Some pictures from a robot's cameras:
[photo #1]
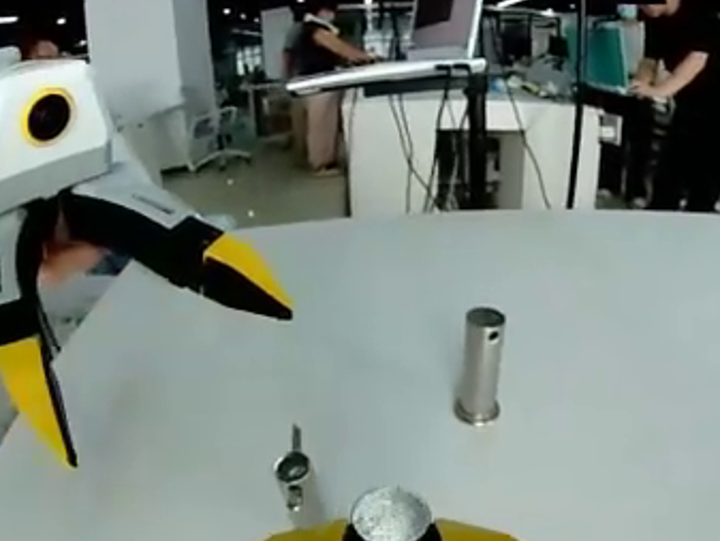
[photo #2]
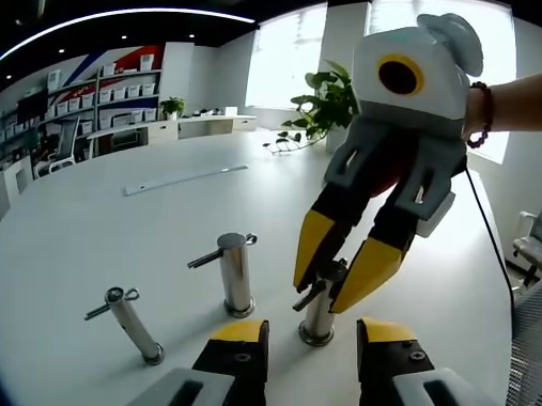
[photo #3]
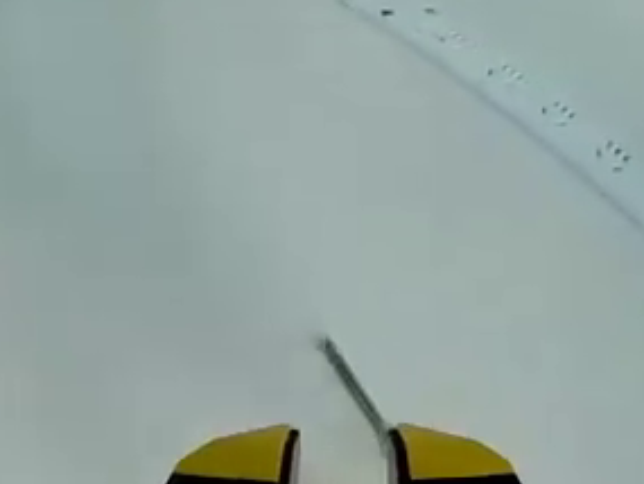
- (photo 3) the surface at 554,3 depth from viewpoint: 349 mm
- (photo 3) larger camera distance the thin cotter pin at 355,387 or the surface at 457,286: The surface at 457,286
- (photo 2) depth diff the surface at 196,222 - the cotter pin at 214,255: 158 mm
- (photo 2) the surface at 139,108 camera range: 4097 mm
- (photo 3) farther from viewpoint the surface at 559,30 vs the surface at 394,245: The surface at 559,30
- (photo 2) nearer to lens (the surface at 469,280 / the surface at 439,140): The surface at 439,140
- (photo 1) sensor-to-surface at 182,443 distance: 231 mm
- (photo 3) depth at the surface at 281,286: 183 mm
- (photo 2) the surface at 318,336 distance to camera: 136 mm
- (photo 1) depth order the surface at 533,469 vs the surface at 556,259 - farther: The surface at 556,259
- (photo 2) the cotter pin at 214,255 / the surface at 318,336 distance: 90 mm
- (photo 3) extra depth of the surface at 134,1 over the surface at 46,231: 122 mm
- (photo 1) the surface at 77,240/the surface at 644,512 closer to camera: The surface at 644,512
